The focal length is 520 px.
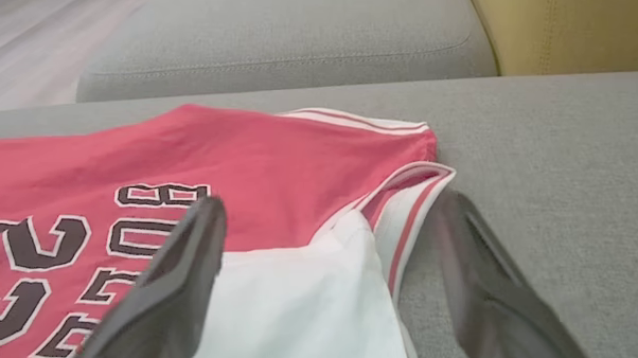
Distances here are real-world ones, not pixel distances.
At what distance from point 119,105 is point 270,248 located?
1.028 ft

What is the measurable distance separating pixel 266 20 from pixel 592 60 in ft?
1.30

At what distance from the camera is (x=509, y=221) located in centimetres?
28.2

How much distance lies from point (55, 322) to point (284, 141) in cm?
16.0

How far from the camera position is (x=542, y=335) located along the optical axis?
7.3cm

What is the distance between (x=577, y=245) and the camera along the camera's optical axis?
26.4 centimetres

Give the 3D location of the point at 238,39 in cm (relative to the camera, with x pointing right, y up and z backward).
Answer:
(-10.3, 18.0, -67.1)

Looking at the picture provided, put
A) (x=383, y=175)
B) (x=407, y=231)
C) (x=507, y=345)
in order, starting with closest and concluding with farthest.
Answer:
(x=507, y=345) → (x=407, y=231) → (x=383, y=175)

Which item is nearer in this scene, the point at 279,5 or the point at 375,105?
the point at 375,105

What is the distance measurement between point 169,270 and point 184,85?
0.60 metres

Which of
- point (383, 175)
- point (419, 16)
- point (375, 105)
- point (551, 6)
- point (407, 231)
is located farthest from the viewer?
point (419, 16)

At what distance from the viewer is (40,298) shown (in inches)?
10.83

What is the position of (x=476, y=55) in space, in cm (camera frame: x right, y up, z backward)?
(19.4, 15.2, -63.8)

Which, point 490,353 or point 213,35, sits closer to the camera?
point 490,353

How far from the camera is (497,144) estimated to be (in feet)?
1.14

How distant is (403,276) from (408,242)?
1.8 centimetres

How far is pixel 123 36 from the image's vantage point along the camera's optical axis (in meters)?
0.73

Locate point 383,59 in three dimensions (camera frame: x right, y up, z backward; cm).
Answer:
(7.7, 14.3, -62.3)

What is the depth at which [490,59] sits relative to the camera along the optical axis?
653mm

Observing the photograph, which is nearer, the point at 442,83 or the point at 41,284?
the point at 41,284

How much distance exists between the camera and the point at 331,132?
332mm

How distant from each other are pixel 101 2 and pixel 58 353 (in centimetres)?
239.5

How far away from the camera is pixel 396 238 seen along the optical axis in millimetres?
260
